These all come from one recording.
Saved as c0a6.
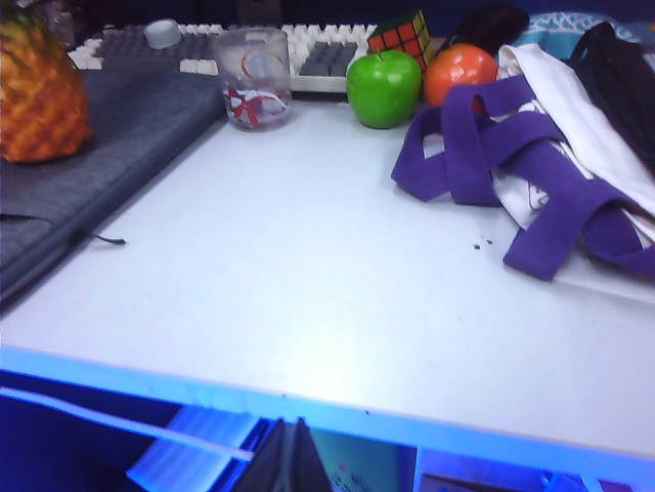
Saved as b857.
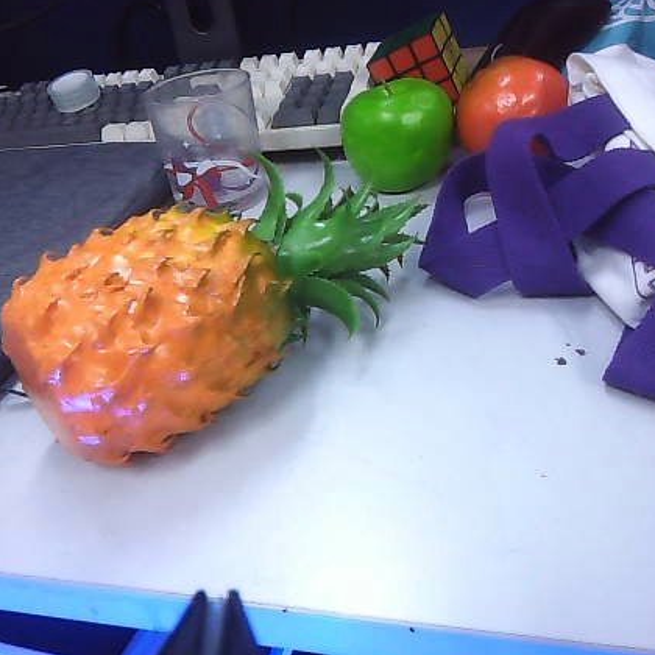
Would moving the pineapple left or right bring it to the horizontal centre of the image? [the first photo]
right

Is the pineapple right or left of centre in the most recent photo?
left

